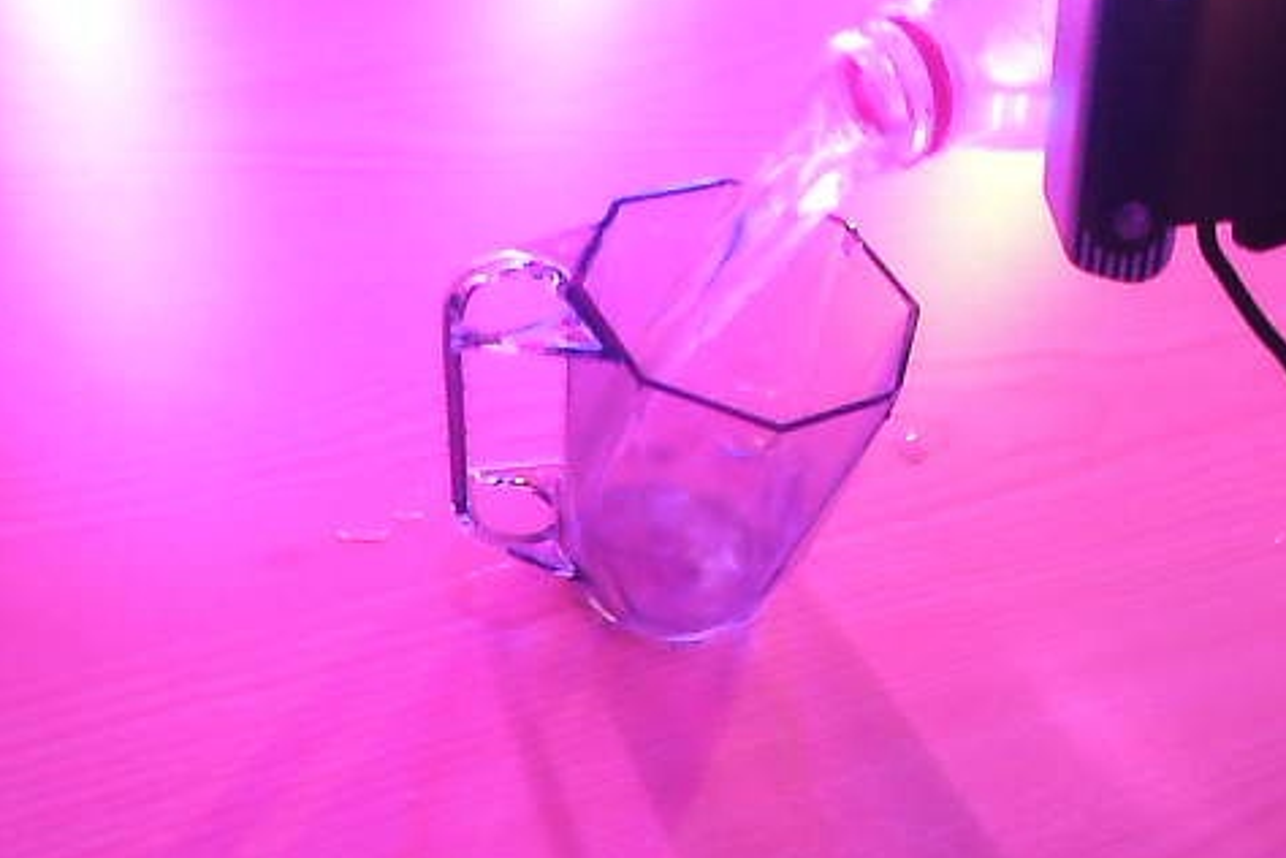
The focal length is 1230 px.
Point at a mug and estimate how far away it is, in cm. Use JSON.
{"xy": [723, 495], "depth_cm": 28.8}
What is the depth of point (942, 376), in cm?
43.9
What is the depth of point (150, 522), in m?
0.33
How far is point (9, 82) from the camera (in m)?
0.42
